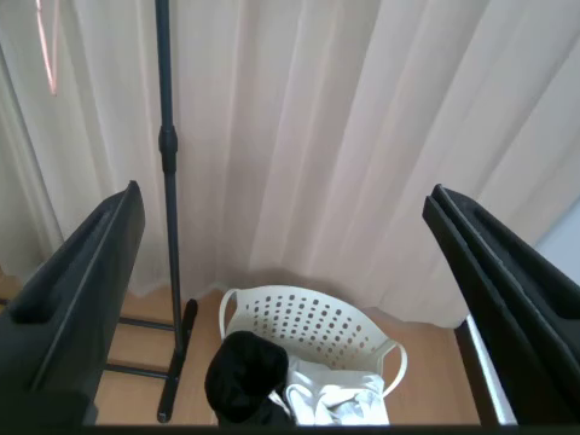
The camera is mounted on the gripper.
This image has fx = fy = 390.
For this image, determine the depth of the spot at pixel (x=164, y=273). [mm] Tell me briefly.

In this image, the depth of the spot at pixel (x=164, y=273) is roughly 1420 mm.

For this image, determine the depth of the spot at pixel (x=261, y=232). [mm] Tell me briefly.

In this image, the depth of the spot at pixel (x=261, y=232) is roughly 1191 mm.

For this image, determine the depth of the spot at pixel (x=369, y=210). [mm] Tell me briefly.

In this image, the depth of the spot at pixel (x=369, y=210) is roughly 1134 mm.

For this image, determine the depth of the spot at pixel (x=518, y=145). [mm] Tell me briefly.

In this image, the depth of the spot at pixel (x=518, y=145) is roughly 957 mm.

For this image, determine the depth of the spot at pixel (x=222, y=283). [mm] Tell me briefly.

In this image, the depth of the spot at pixel (x=222, y=283) is roughly 1439 mm.

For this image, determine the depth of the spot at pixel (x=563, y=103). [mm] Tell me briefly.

In this image, the depth of the spot at pixel (x=563, y=103) is roughly 878 mm.

